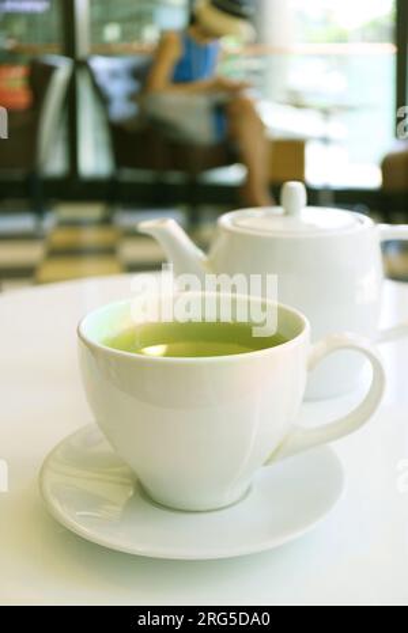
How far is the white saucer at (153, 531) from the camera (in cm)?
46.1
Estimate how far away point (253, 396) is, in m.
0.45
